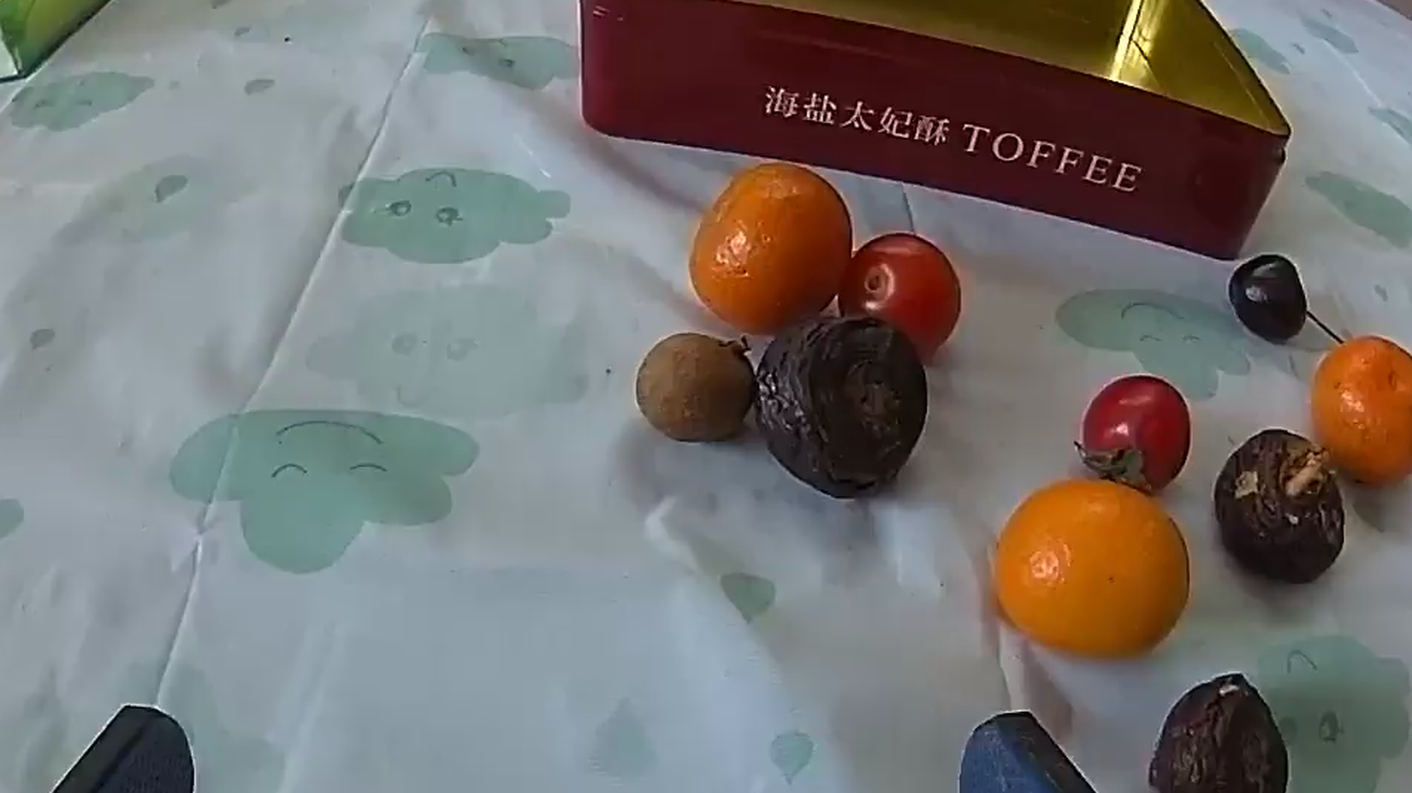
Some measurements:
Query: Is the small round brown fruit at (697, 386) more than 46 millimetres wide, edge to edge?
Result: No.
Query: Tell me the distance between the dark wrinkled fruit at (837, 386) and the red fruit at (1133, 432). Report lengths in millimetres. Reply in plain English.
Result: Approximately 73 millimetres.
